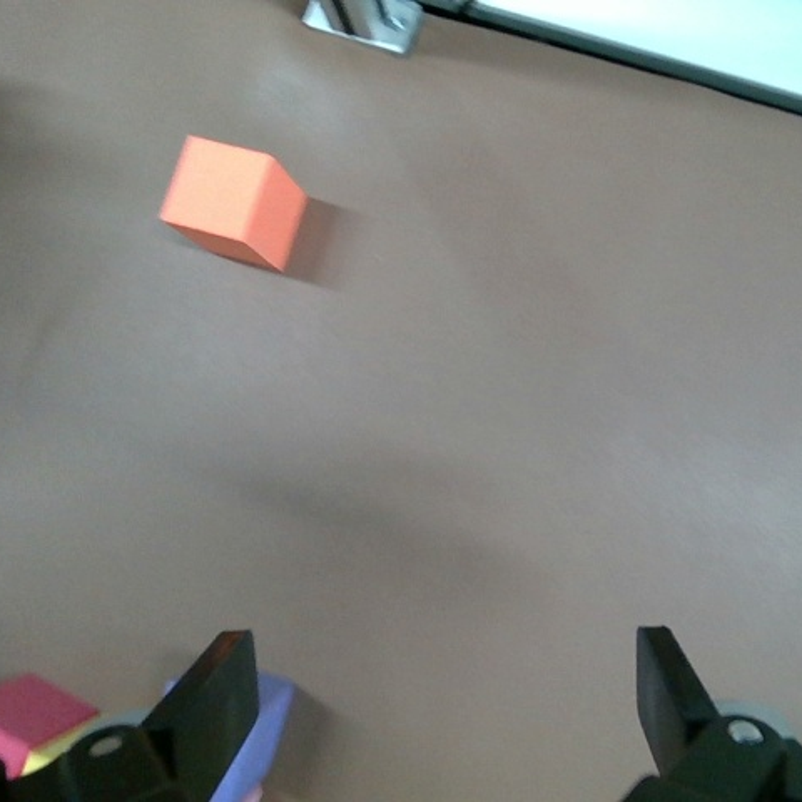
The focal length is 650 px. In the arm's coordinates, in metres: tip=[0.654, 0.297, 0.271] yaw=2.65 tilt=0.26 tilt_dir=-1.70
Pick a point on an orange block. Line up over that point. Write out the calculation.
Orange block: pixel (231, 201)
Where the gripper would land: (510, 545)
Offset right in the image ≈ -0.173 m
Offset up in the image ≈ 0.223 m
Image right, in the arm's axes = (cos(yaw), sin(yaw)) = (cos(2.65), sin(2.65)) = (-0.882, 0.472)
Image up, in the arm's axes = (-sin(yaw), cos(yaw)) = (-0.472, -0.882)
Move = offset right * image right + offset up * image up = -0.173 * (-0.882, 0.472) + 0.223 * (-0.472, -0.882) = (0.047, -0.278) m
Target = tip + move = (0.654, 0.297) + (0.047, -0.278) = (0.701, 0.019) m
Length of the move = sqrt(0.047^2 + (-0.278)^2) = 0.282 m
Lined up to begin with (within 0.02 m)? 0.282 >= 0.02, so no
